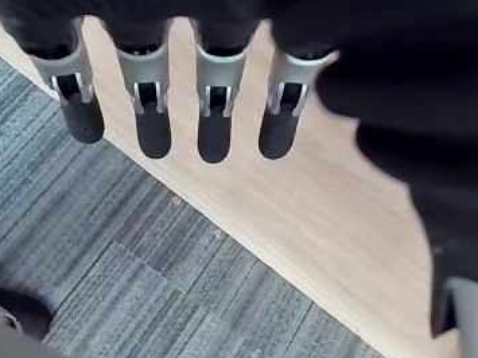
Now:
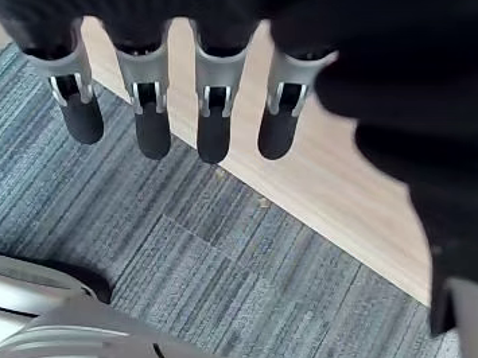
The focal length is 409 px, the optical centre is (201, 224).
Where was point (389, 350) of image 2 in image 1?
out of view
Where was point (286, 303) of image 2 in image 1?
[234, 339]
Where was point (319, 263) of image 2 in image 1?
[271, 299]
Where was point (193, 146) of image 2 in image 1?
[150, 172]
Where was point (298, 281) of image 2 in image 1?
[248, 318]
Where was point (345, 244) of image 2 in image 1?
[298, 281]
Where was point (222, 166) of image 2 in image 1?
[181, 194]
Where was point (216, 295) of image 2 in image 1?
[162, 328]
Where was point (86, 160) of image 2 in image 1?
[36, 179]
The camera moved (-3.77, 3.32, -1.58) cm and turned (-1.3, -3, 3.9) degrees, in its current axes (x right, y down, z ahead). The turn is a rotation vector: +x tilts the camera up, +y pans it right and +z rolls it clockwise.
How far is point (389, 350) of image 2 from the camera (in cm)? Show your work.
Same point in image 1: out of view, so can't triangulate
Depth ≈ 64.4 cm
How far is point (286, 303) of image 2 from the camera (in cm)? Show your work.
Same point in image 1: (234, 339)
Lens distortion: small
With the camera's turn undone = (234, 339) rotated by (1.3, 3, -3.9) degrees = (263, 326)
Parallax in x = 263 − 286 = -23 px
Pixels from centre = 263 − 201 = 62 px
Depth = (focal length × move right − pixels from centre × move ahead) / parallax = (409 × (-3.77) − 62 × (-1.58)) / (-23) = (-1541.93 − (-97.96)) / (-23) = -1443.97 / (-23) = 62.8 cm
